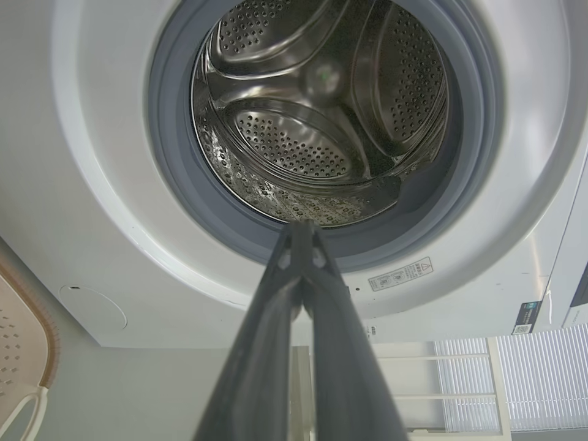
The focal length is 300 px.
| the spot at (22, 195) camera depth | 37.0 cm |
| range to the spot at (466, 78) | 24.6 cm |
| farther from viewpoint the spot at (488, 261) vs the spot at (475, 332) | the spot at (475, 332) |
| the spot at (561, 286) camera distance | 34.4 cm |
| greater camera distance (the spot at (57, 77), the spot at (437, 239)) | the spot at (437, 239) |
